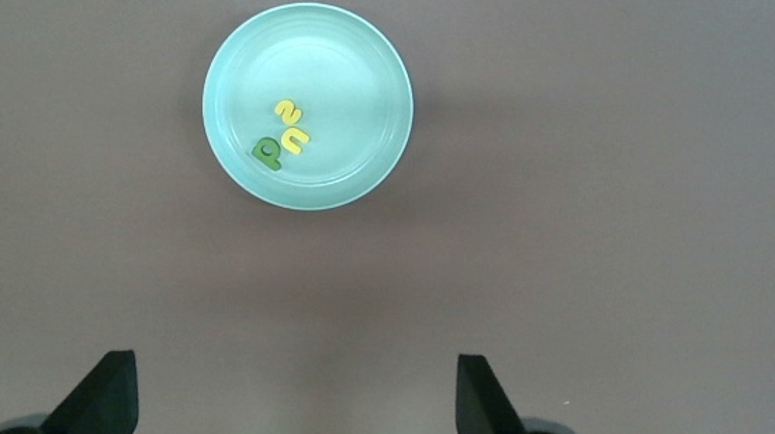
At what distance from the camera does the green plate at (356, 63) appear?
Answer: 52.0 centimeters.
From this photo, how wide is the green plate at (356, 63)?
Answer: 19.7 centimeters.
